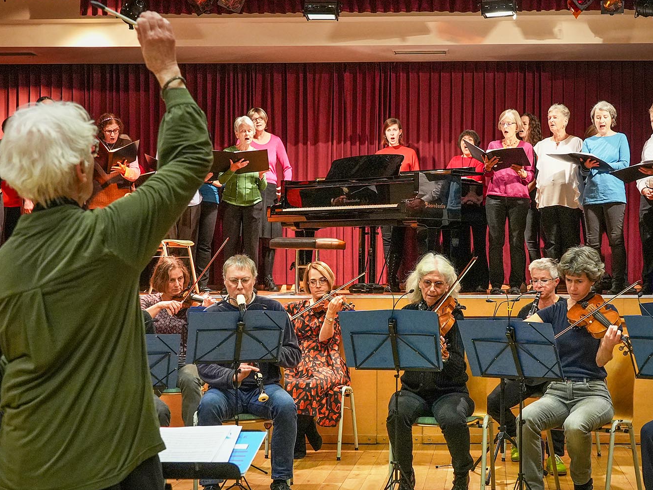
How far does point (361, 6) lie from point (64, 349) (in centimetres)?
688

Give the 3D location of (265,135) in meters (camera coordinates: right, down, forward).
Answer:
(-0.61, -1.09, 8.32)

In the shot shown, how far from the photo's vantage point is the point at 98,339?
5.50 feet

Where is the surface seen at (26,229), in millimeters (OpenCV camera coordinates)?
(-600, -31, 1686)

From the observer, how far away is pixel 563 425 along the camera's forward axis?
458 cm

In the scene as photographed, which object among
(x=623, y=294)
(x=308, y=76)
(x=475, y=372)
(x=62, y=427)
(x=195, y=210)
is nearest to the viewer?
(x=62, y=427)

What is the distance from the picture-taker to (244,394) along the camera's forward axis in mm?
5097

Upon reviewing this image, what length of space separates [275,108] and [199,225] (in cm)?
235

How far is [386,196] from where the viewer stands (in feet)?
22.8

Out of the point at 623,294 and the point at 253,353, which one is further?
the point at 623,294

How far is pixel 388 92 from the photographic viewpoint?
32.4 feet

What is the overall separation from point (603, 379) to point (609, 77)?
5.71m

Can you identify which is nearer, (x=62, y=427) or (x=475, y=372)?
(x=62, y=427)

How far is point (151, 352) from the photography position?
4.71 metres

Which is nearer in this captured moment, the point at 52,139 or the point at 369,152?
the point at 52,139

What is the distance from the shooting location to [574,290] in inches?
186

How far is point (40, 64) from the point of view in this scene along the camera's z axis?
10.0m

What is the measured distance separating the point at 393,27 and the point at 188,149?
7.59m

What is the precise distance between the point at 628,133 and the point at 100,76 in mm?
6231

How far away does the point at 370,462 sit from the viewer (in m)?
5.82

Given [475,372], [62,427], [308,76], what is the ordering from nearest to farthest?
[62,427] < [475,372] < [308,76]

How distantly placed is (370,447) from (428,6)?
4220 millimetres

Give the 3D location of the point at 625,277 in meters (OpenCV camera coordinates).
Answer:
(2.56, 0.28, 7.15)
